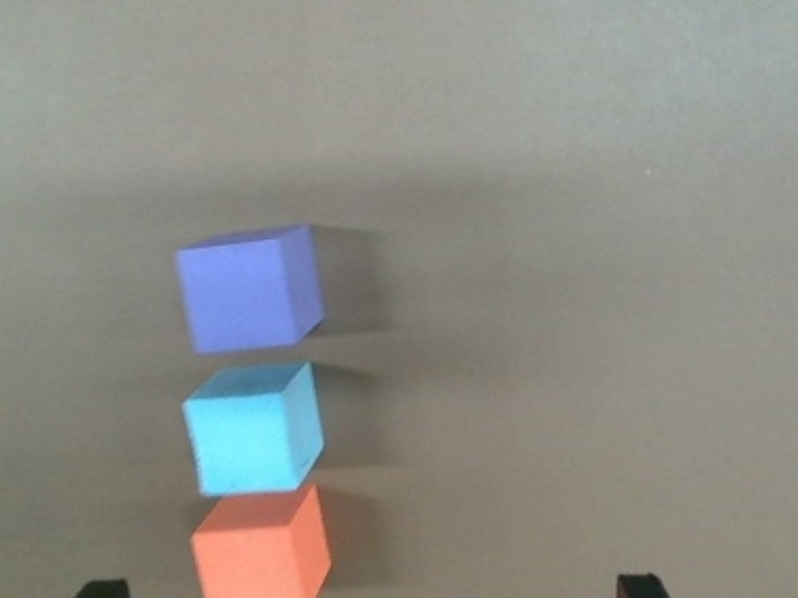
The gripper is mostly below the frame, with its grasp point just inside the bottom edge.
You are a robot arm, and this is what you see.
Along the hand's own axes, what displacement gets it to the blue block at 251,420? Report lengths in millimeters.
left: 88mm, down: 49mm, forward: 302mm

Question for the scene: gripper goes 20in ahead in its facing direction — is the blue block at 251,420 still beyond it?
no

